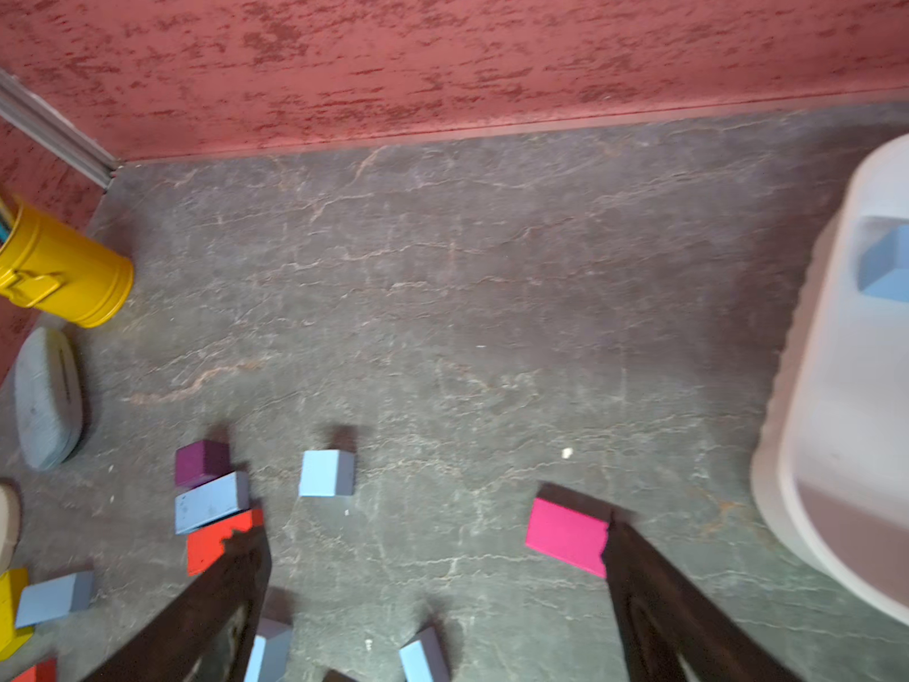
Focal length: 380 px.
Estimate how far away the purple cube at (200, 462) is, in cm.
30.6
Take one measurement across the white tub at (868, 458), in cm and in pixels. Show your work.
Actual size ~ 21.5 cm
Edge pixels: (868, 158), (868, 602)
Apparent size = 602 - 158 = 444 px
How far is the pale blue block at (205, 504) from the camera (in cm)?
31.7
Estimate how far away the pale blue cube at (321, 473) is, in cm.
28.0
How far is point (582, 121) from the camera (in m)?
0.364
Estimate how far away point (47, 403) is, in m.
0.383
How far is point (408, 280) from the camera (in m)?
0.356
